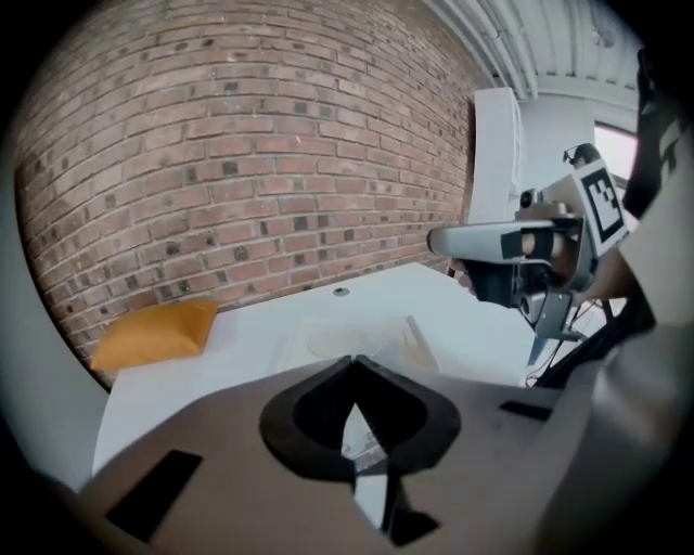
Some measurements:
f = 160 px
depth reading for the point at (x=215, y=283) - 16.0 inches.
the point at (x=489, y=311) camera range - 17.3 inches.
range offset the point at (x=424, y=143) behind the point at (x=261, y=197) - 8.3 inches.
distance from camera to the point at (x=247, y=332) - 14.9 inches.
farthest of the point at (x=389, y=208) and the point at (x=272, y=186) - The point at (x=389, y=208).
